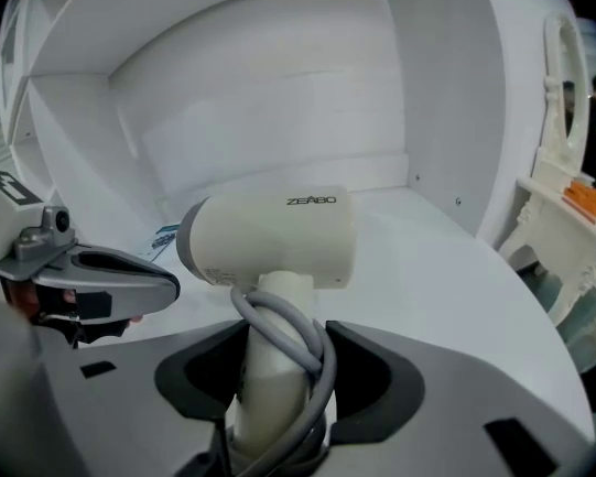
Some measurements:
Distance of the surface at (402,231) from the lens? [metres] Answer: 0.238 meters.
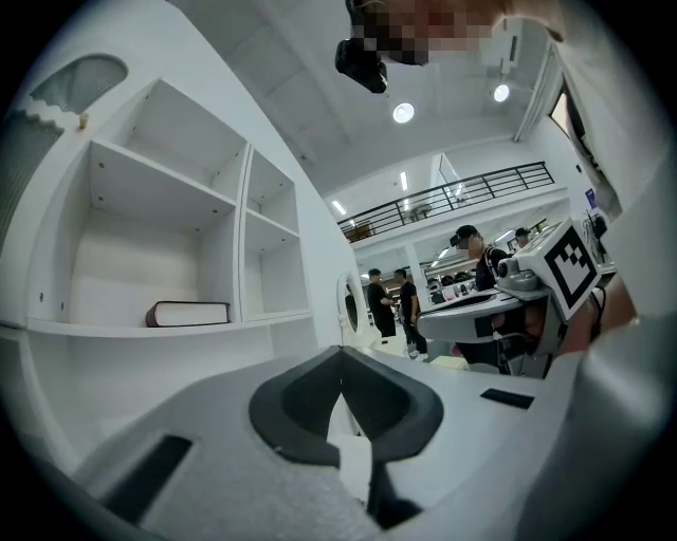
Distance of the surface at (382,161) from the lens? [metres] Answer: 3.804 meters.
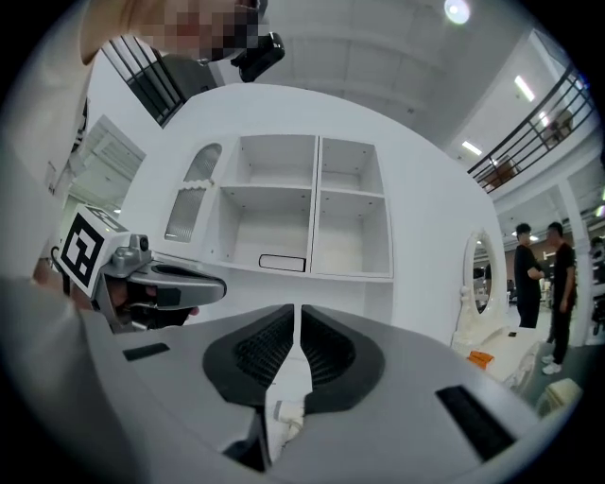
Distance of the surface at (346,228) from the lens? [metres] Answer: 0.731 meters.
